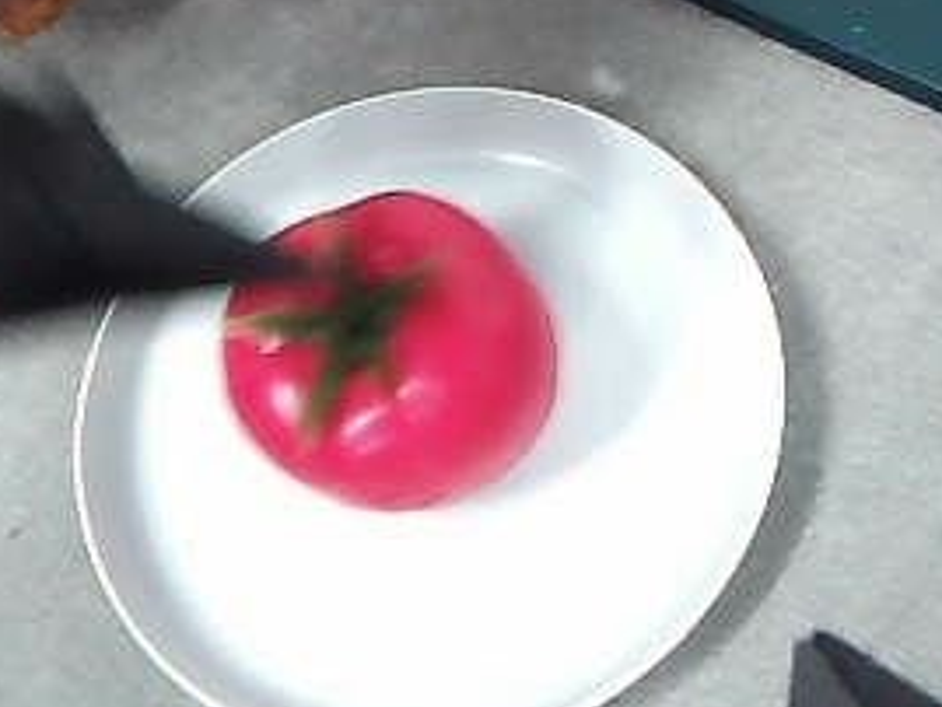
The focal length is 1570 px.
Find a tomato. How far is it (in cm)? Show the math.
Position in the image: (393, 376)
Endpoints: (236, 408), (540, 301)
Span in the image = √((540 - 236)² + (408 - 301)²) = 322 px
Actual span ≈ 7.8 cm
Depth = focal length × actual span / span in the image = 1570 × 7.8 / 322 = 38.0 cm
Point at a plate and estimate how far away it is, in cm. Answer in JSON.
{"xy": [463, 628], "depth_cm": 38.9}
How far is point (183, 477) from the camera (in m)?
0.43
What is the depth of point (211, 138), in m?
0.48
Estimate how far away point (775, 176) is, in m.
0.42
